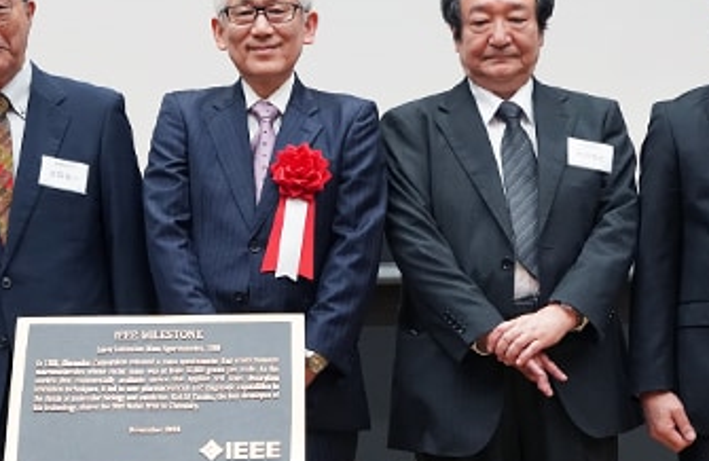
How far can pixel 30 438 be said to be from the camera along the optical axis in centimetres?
210

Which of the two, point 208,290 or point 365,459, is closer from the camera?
point 208,290

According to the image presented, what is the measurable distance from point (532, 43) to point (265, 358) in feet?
3.69

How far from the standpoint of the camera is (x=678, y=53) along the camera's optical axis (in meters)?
4.45

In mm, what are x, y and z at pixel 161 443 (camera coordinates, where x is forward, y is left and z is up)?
(2087, 285, -315)

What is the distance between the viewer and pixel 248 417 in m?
2.12

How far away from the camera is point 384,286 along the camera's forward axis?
4340mm

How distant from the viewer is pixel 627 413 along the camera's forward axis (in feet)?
9.61

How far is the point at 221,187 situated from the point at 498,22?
668mm

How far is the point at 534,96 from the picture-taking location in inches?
120

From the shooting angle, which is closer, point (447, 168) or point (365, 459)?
point (447, 168)

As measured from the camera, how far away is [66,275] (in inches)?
114

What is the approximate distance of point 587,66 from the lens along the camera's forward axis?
14.6 ft

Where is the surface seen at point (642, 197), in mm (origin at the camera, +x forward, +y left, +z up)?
(3036, -601, 68)

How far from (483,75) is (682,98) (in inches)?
17.3

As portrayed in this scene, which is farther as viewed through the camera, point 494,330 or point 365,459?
point 365,459

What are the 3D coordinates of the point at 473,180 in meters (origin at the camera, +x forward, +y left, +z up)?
(2.95, -0.24, 0.10)

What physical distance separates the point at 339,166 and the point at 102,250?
0.54 meters

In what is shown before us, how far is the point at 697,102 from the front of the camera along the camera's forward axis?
3.06 meters

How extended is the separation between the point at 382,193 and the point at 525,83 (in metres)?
0.41

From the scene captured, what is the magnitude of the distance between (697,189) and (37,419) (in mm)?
1516
